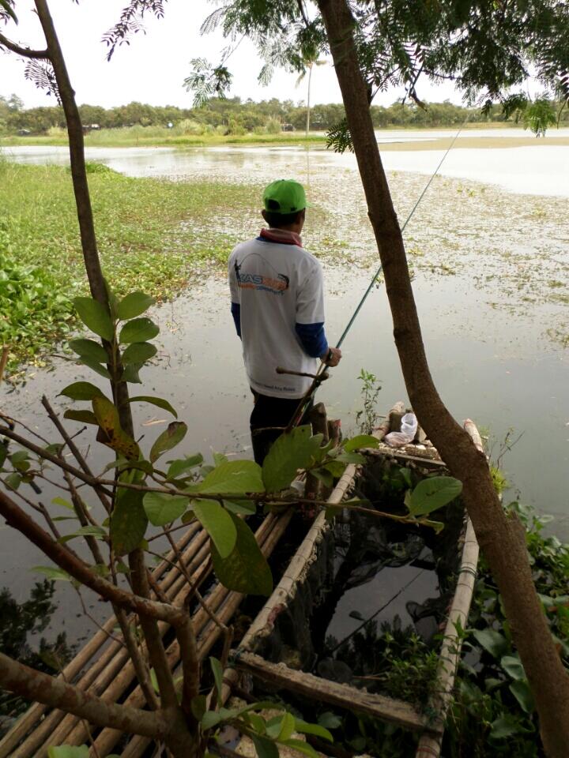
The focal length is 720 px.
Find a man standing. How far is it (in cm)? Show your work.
Location: (278, 312)
Edges: (261, 461), (280, 179)
Apparent size = √((280 - 261)² + (461 - 179)²) = 283 px
Physical size ≈ 108.3 cm
Distance from the camera = focal length × physical size / apparent size = 720 × 108.3 / 283 = 275.5 cm
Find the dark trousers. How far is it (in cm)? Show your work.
Location: (271, 420)
Edges: (253, 454), (286, 397)
Apparent size = √((286 - 253)² + (454 - 397)²) = 66 px
Physical size ≈ 27.5 cm
Distance from the camera = focal length × physical size / apparent size = 720 × 27.5 / 66 = 300.0 cm
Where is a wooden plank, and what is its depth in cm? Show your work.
Location: (331, 692)
Edges: (231, 658), (438, 728)
Apparent size = √((438 - 231)² + (728 - 658)²) = 219 px
Physical size ≈ 58.7 cm
Distance from the camera = focal length × physical size / apparent size = 720 × 58.7 / 219 = 193.0 cm
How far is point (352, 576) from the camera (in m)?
2.869
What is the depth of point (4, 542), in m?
3.268
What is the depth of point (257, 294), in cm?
275.6
